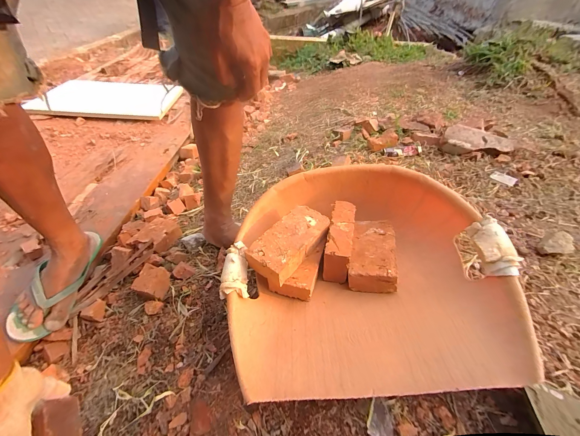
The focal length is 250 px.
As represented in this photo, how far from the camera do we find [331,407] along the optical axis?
0.353 meters

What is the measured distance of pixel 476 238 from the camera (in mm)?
396

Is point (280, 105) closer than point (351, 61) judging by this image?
Yes

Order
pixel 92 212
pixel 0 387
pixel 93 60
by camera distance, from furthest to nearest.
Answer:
pixel 93 60 → pixel 92 212 → pixel 0 387

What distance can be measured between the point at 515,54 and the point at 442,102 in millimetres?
345

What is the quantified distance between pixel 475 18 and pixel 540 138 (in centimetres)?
166.8

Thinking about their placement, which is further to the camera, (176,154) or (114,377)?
(176,154)

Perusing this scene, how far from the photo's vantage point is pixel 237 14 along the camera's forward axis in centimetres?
32.6

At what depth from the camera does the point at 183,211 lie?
0.782 m

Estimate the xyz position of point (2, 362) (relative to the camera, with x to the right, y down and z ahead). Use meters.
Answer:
(-0.305, 0.153, 0.266)

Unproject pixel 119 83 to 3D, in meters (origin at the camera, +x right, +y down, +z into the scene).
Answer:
(-0.933, -0.737, 1.377)

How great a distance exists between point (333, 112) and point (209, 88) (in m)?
0.742

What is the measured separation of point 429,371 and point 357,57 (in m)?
1.686

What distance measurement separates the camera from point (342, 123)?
0.959m

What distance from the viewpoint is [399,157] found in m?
0.749

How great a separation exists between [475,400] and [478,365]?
2.30 inches

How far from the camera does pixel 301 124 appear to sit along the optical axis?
1.053 metres

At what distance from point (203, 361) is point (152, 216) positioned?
1.500 feet

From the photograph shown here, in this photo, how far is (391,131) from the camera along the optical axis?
0.765m

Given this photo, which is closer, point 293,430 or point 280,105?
point 293,430

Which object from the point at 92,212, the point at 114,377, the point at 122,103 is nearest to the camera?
the point at 114,377

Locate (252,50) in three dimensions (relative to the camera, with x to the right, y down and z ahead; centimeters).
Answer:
(-5.2, -23.3, 35.0)

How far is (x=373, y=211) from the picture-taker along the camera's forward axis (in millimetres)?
570
